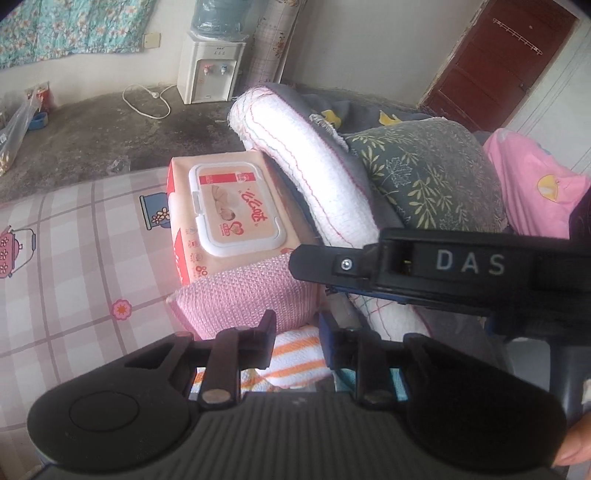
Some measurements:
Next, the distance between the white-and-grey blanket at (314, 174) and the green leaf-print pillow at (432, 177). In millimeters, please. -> 152 millimeters
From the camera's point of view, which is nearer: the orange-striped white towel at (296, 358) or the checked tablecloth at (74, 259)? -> the orange-striped white towel
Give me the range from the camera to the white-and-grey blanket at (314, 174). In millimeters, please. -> 262 millimeters
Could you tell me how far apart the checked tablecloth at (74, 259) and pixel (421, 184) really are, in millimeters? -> 388 millimeters
